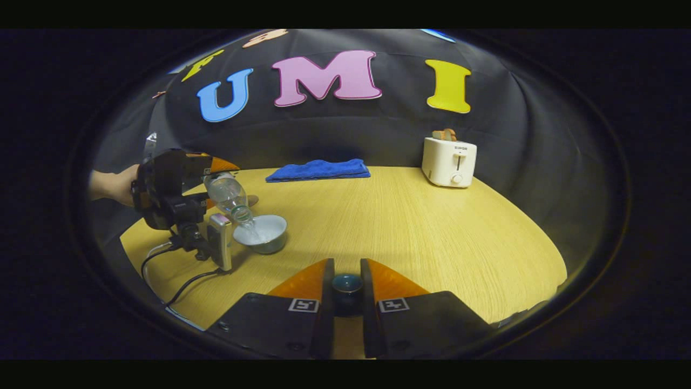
In terms of depth, which comes first from the camera: point x=252, y=308 or the lid near x=346, y=283? -> point x=252, y=308
What is the distance between the camera and point x=340, y=210, in millimeters? Just the number. -> 368
Report the depth value at point x=224, y=290. Measure in millimeters. Just the number. -> 158
